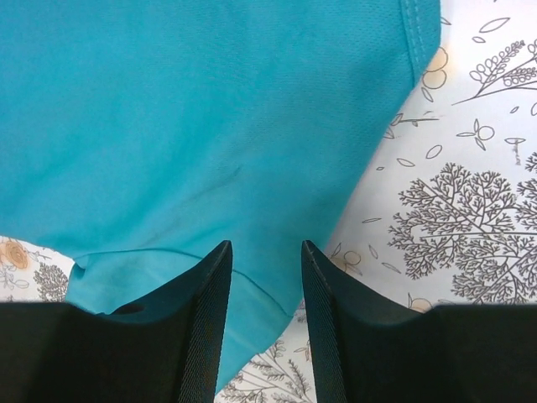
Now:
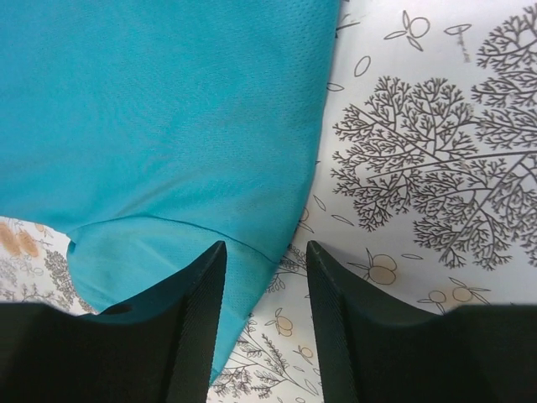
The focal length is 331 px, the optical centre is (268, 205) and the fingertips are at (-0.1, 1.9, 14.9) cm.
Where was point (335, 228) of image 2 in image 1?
[383, 274]
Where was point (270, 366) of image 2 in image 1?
[290, 389]
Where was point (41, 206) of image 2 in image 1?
[47, 228]
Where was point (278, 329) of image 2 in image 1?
[307, 356]
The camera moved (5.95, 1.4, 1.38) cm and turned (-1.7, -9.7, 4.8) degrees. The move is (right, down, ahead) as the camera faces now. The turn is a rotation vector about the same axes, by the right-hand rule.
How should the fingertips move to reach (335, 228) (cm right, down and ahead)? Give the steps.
Match in image 1: (383, 274)
Lens distortion: small
Without the rotation = (383, 274) rotated by (1.7, 9.7, -4.8) degrees = (455, 256)
Disparity in x = 455 - 335 = 120 px
Pixels from centre = 455 - 268 = 187 px
Depth = (focal length * move right - pixels from centre * move ahead) / disparity = (331 * 5.95 - 187 * 1.38) / 120 = (1969.45 - 258.06) / 120 = 1711.39 / 120 = 14.3 cm
Right of the camera = (x - centre x) * depth / focal length = (335 - 268) * 14.3 / 331 = 2.9 cm
Down from the camera = (y - centre y) * depth / focal length = (228 - 205) * 14.3 / 331 = 1.0 cm
Offset = (right, down, depth) - fingertips = (2.9, 1.0, 14.3) - (-0.1, 1.9, 14.9) = (3.0, -0.9, -0.6) cm
Would the fingertips close on that exact spot? maybe
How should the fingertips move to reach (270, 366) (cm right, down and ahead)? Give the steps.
Match in image 1: (290, 389)
Lens distortion: small
Without the rotation = (290, 389) rotated by (1.7, 9.7, -4.8) degrees = (362, 377)
Disparity in x = 362 - 270 = 92 px
Pixels from centre = 362 - 268 = 94 px
Depth = (focal length * move right - pixels from centre * move ahead) / disparity = (331 * 5.95 - 94 * 1.38) / 92 = (1969.45 - 129.72) / 92 = 1839.73 / 92 = 20.0 cm
Right of the camera = (x - centre x) * depth / focal length = (270 - 268) * 20.0 / 331 = 0.1 cm
Down from the camera = (y - centre y) * depth / focal length = (366 - 205) * 20.0 / 331 = 9.7 cm
Offset = (right, down, depth) - fingertips = (0.1, 9.7, 20.0) - (-0.1, 1.9, 14.9) = (0.2, 7.8, 5.1) cm
Would the fingertips close on that exact spot? no
